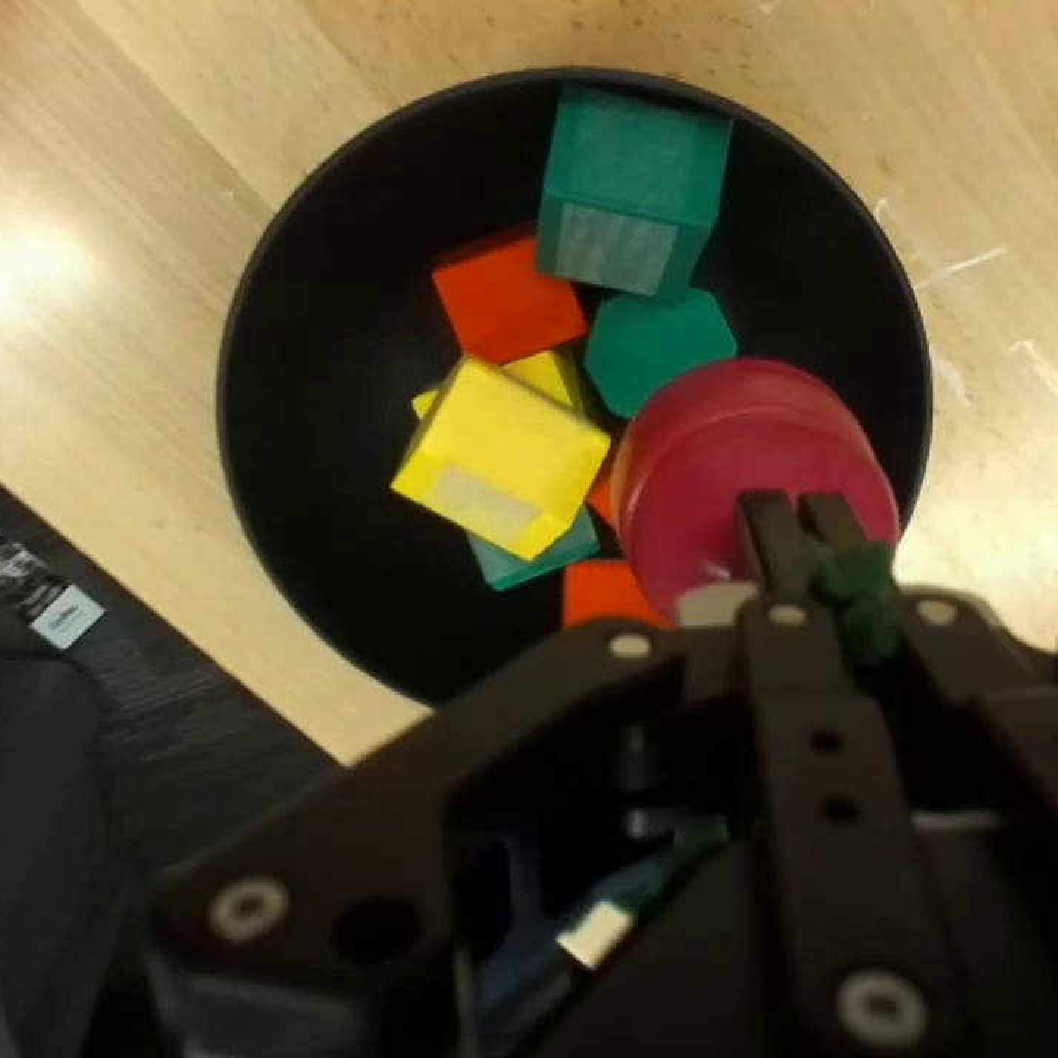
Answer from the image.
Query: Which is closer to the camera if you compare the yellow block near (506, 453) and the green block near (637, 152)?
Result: the green block
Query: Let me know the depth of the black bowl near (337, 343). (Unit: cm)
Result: 26.9 cm
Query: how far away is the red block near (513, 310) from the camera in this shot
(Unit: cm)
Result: 27.4 cm
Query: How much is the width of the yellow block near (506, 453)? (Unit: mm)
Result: 45 mm
